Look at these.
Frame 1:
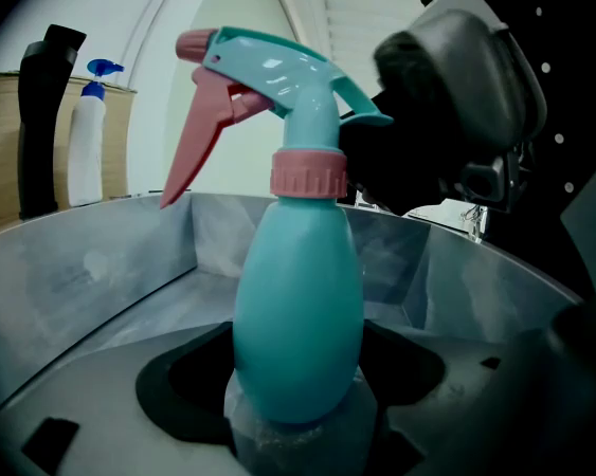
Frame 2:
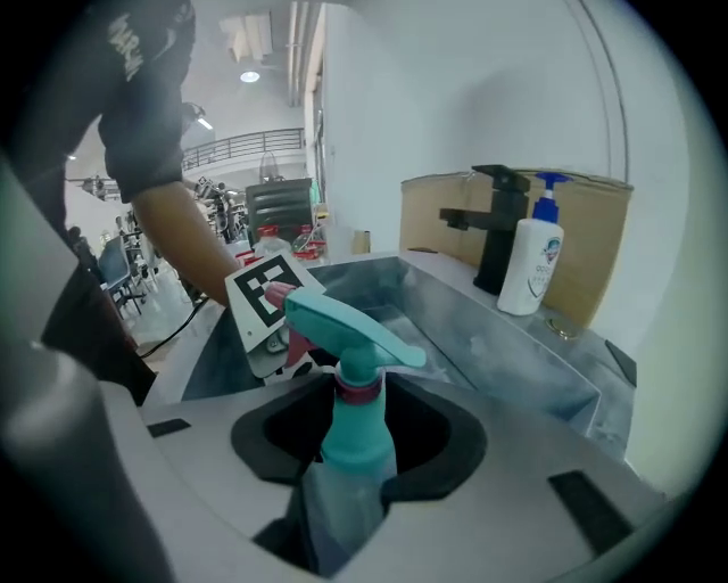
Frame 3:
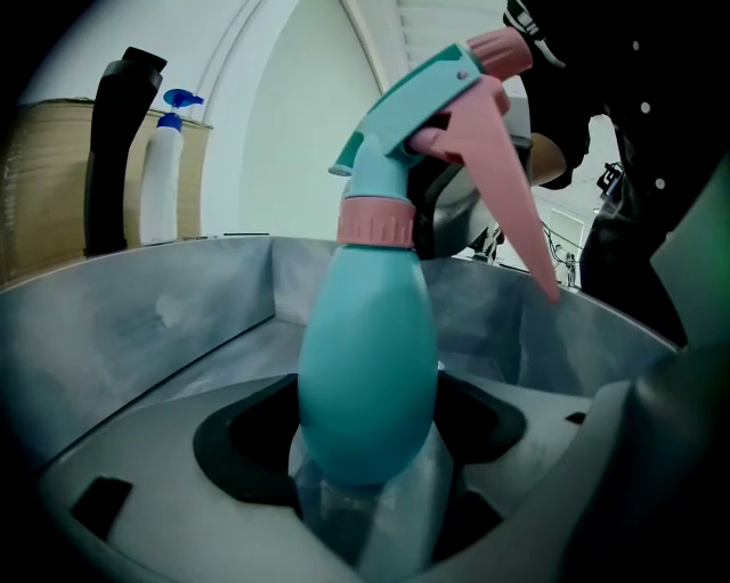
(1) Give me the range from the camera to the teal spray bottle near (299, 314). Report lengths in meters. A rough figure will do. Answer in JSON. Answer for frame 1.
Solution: {"estimate_m": 0.06}
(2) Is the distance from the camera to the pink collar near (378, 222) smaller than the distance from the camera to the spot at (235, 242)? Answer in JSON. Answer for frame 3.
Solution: {"estimate": true}
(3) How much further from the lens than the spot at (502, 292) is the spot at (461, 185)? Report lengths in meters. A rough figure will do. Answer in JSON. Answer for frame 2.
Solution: {"estimate_m": 0.15}
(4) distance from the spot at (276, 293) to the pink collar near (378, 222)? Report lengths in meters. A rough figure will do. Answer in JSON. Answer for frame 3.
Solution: {"estimate_m": 0.25}
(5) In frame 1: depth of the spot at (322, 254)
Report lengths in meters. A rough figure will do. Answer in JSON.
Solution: {"estimate_m": 0.06}
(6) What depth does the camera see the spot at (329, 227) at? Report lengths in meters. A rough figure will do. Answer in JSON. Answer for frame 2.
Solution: {"estimate_m": 1.09}
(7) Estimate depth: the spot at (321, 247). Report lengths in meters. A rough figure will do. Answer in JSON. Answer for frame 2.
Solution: {"estimate_m": 0.92}
